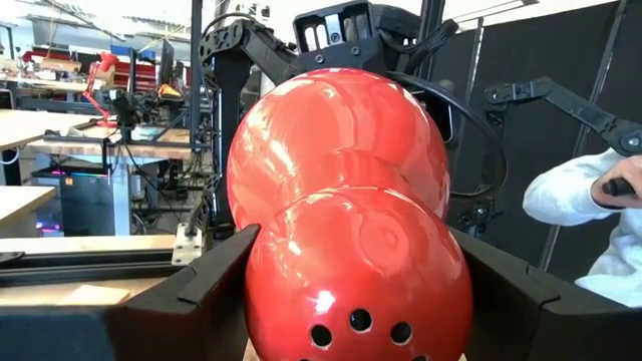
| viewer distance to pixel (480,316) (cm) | 7.8 |
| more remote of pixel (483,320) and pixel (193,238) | pixel (193,238) |
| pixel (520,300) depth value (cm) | 6.5 |
